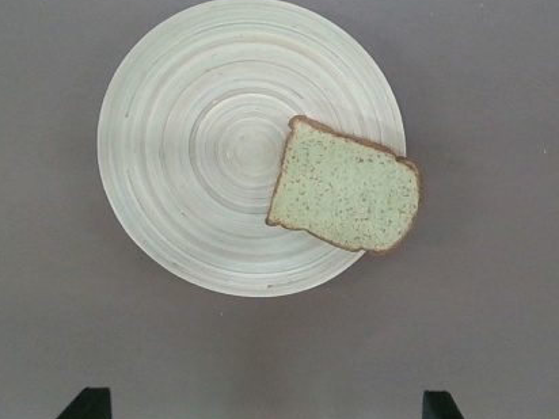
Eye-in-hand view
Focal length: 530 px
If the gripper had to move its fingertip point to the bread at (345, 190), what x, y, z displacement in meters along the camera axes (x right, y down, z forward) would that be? (0.052, -0.074, 0.349)
